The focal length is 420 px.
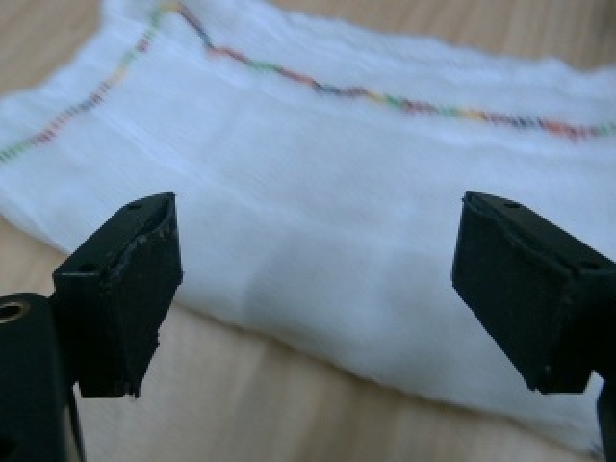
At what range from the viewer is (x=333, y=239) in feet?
0.487

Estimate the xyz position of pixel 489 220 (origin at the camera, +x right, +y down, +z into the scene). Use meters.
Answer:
(0.037, -0.002, 0.086)

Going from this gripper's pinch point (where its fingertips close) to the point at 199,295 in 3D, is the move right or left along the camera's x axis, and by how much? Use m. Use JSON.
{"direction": "left", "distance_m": 0.042}

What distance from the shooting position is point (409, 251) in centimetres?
14.5

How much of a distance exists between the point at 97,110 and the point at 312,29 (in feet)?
0.350

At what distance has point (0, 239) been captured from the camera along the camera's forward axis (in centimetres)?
15.6

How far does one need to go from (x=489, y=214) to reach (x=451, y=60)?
122mm

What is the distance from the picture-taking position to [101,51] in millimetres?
200

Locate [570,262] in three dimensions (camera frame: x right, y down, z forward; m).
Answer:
(0.042, 0.005, 0.069)

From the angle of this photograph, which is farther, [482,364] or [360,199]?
[360,199]

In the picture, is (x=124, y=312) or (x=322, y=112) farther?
(x=322, y=112)

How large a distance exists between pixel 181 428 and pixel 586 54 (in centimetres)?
21.3

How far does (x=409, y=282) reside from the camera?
140 mm

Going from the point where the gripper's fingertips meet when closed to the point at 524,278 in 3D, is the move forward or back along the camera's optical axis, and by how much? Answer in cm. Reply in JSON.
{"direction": "back", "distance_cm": 3.6}

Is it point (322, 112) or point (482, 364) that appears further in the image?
point (322, 112)

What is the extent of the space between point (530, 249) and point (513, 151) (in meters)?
0.099

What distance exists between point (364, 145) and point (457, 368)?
8.7cm

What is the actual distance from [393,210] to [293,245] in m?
0.038

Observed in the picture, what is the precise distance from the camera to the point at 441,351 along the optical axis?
0.426 ft

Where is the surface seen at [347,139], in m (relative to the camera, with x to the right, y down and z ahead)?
(0.016, -0.037, 0.167)

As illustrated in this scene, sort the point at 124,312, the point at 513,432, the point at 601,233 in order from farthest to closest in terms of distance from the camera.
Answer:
the point at 601,233, the point at 513,432, the point at 124,312

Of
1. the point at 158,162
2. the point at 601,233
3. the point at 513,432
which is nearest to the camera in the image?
the point at 513,432

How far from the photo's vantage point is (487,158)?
6.28 inches

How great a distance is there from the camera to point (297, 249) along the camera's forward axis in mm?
148

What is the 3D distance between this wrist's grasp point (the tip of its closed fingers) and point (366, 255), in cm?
3.6

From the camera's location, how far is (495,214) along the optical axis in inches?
3.37

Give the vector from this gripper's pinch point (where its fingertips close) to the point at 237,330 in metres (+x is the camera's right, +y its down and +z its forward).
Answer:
(-0.029, 0.026, 0.023)
